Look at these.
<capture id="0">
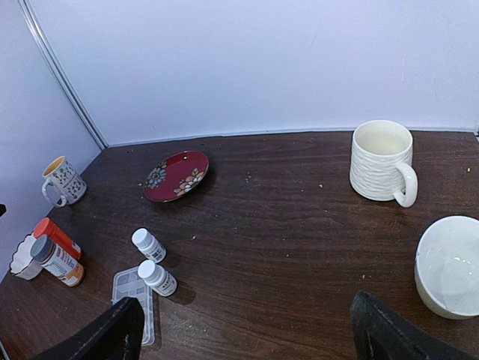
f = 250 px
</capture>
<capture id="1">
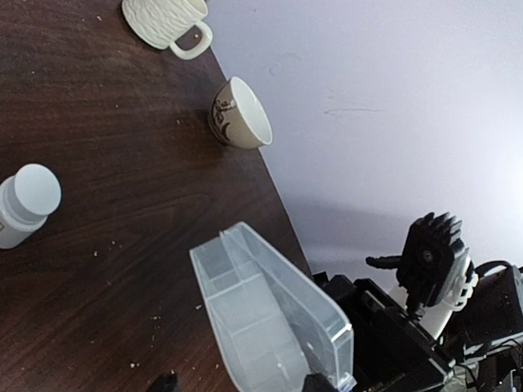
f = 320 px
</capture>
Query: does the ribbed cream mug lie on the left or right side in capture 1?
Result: Left.
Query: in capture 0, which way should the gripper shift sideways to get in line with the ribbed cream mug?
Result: Right.
